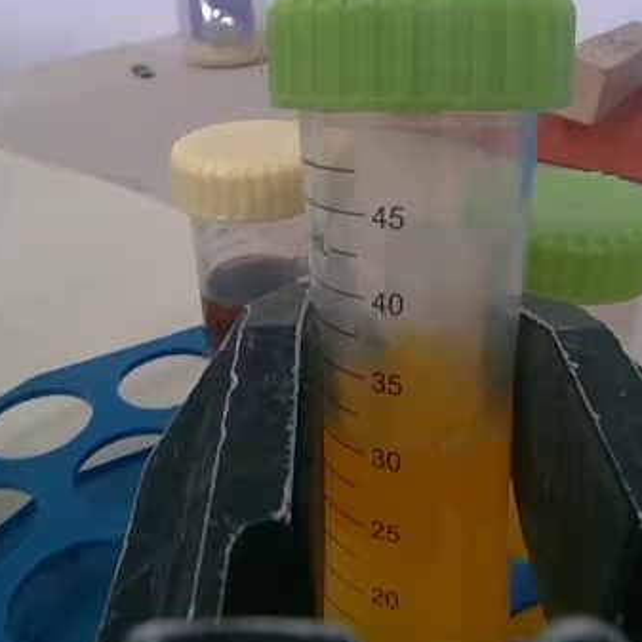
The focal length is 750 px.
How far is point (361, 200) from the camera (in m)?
0.076
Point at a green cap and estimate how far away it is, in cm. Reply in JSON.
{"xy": [389, 46], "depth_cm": 7.0}
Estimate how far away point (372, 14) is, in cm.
7.0
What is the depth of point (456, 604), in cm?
8.9
